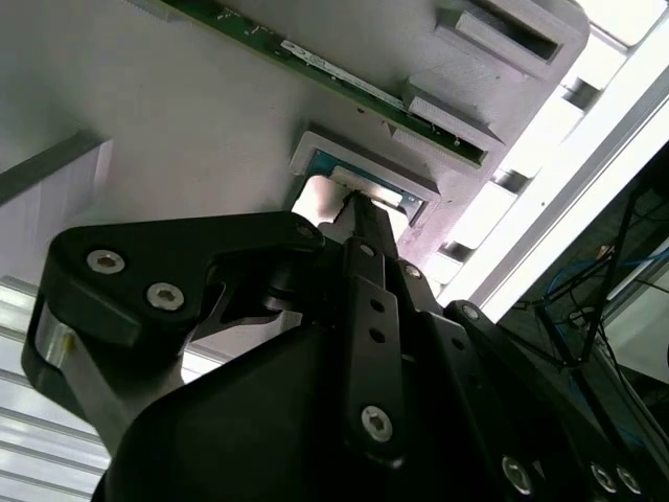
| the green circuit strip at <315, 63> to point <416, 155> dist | 2.1 inches |
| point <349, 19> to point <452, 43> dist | 1.4 inches |
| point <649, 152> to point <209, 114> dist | 6.9 inches |
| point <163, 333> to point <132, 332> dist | 0.2 inches |
